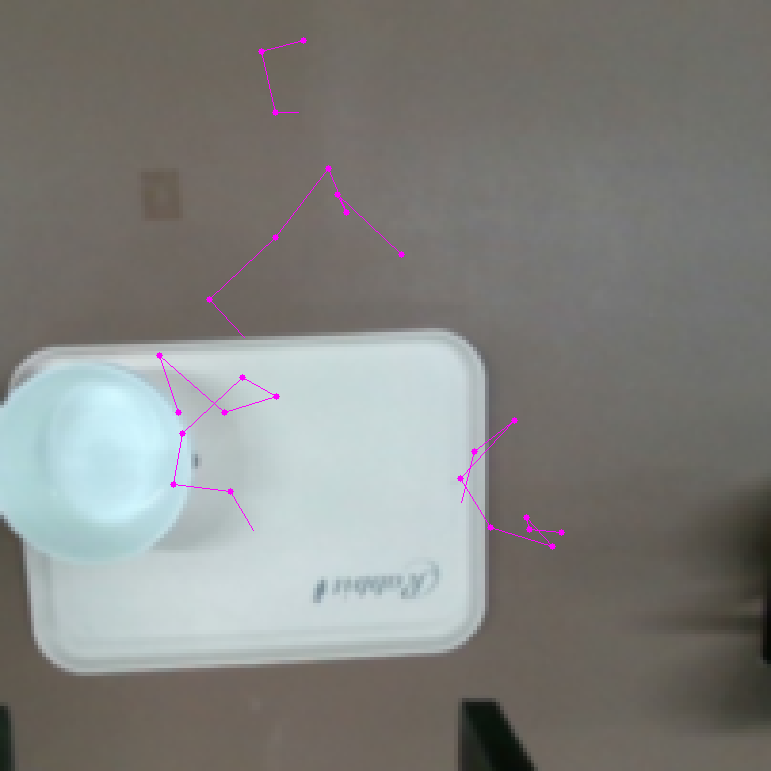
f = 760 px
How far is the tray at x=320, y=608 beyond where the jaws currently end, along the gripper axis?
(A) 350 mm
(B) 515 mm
A
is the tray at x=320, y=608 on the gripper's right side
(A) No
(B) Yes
B
